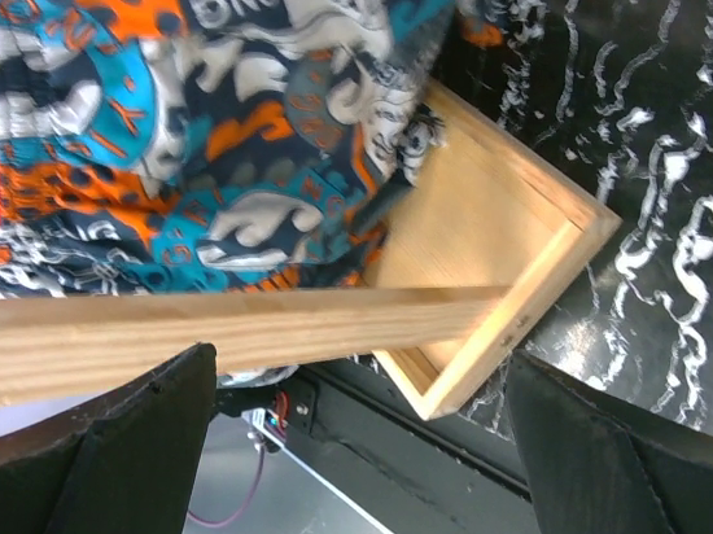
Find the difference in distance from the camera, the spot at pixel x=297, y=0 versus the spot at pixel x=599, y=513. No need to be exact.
200 mm.
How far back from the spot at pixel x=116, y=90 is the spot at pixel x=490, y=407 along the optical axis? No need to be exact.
209 mm.
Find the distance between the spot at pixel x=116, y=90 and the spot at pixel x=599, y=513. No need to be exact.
275 mm.
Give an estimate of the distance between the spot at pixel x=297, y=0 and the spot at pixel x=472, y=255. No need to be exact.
278 mm.
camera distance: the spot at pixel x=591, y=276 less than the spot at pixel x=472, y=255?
Yes.
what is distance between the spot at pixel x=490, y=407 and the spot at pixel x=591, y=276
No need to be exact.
153 mm.
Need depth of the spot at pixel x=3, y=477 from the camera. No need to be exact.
61 mm.
